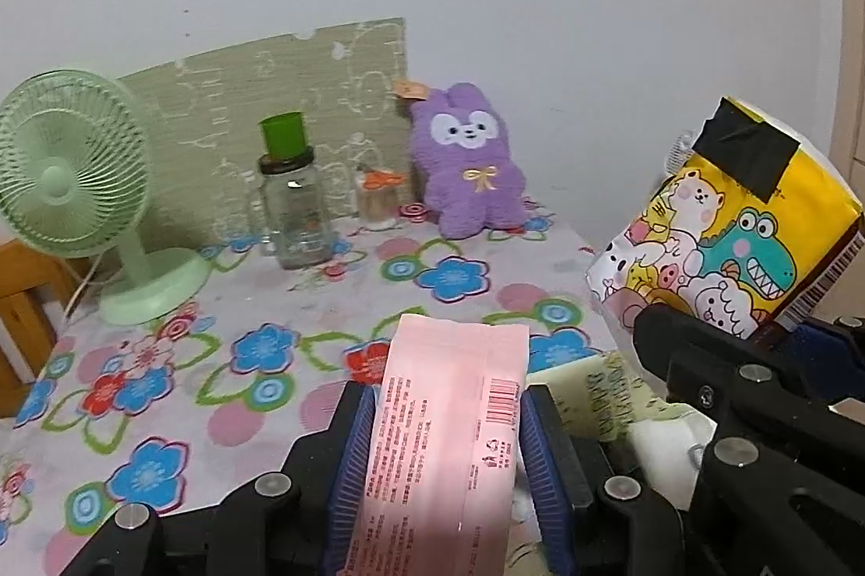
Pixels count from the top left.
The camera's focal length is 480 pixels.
The span of the purple plush bunny at 461,150 from edge to edge is 11.7 centimetres.
The depth at the yellow cartoon-print storage box at 742,242 is 9.9 centimetres.
For the purple plush bunny at 461,150 versus the green desk fan at 68,161, the deeper object is the purple plush bunny.
